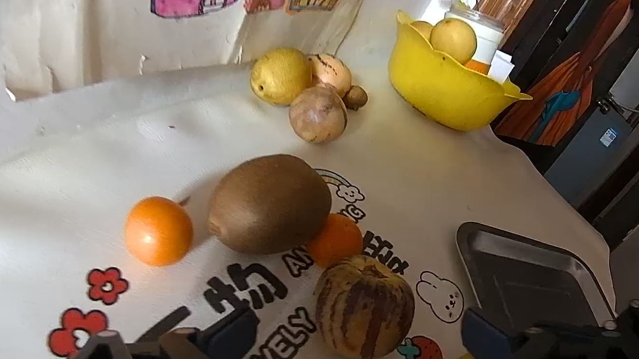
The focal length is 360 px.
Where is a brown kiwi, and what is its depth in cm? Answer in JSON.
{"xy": [270, 204], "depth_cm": 16.3}
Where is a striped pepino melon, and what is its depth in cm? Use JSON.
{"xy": [364, 307], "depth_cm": 14.5}
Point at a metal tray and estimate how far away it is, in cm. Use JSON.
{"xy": [534, 271], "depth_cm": 31.0}
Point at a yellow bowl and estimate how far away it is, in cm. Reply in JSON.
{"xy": [445, 89], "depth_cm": 40.1}
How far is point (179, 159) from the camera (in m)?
0.209
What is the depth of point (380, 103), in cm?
42.0
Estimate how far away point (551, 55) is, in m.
0.715
